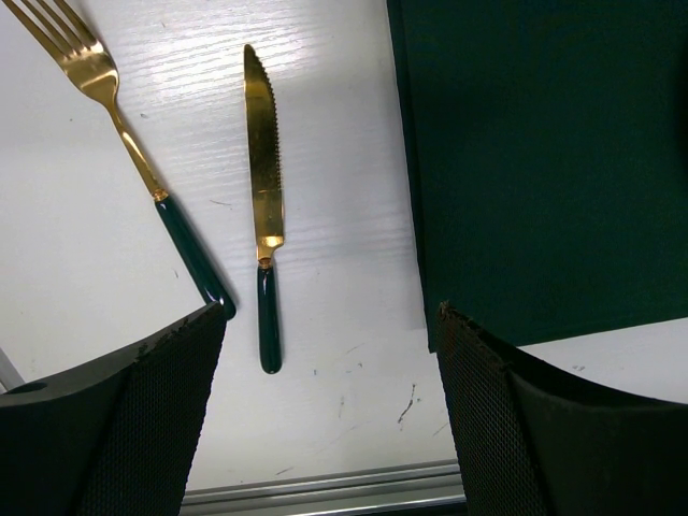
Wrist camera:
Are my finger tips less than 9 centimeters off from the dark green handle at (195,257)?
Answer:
No
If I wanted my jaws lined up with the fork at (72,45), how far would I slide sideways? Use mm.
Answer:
119 left
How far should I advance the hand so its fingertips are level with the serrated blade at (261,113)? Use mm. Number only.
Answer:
107
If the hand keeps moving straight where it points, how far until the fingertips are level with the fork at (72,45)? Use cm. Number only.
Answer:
11.5
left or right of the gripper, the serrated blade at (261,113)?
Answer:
left
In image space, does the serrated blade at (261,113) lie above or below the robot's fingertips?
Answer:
Above
